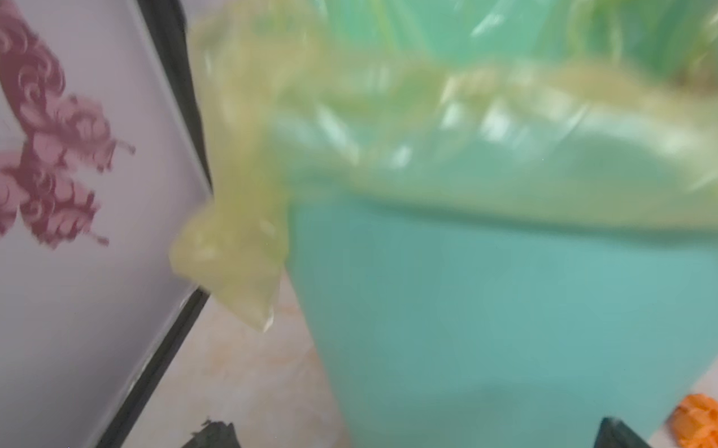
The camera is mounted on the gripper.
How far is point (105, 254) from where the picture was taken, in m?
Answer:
0.40 meters.
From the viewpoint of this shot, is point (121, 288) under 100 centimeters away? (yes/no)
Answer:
Yes.
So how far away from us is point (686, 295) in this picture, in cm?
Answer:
10 centimeters.
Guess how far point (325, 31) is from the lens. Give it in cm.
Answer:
23 centimeters.
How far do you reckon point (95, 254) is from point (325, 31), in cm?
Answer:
30 centimeters.
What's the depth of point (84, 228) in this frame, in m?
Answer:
0.38 meters.
